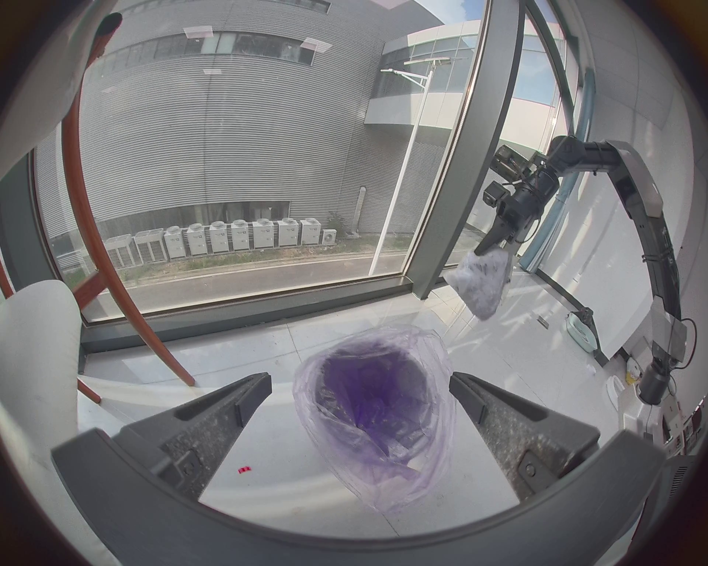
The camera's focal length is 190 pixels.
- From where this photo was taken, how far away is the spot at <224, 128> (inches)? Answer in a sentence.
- Measured from the camera, the spot at <224, 128> is 11.5 inches away.
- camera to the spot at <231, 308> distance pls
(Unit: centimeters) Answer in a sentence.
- Along the camera's viewing axis, the spot at <231, 308> is 55.5 centimeters out.
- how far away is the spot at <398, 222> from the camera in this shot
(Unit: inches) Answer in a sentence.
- The range from the camera to the spot at <398, 222> is 30.3 inches.
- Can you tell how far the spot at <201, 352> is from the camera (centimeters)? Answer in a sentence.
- Looking through the camera, the spot at <201, 352> is about 45.6 centimeters away.
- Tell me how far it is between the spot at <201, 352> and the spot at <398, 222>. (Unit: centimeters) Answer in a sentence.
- Measured point to point, the spot at <201, 352> and the spot at <398, 222> are 84.3 centimeters apart.
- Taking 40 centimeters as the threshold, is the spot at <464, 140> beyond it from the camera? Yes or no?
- Yes.
